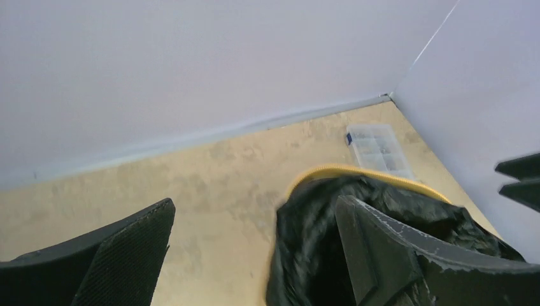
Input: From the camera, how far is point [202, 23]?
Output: approx. 19.1 in
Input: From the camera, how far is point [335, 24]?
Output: approx. 24.6 in
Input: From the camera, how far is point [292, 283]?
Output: approx. 9.1 in
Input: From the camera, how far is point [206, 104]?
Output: approx. 25.5 in
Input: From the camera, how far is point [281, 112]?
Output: approx. 31.1 in
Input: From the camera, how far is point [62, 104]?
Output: approx. 19.4 in
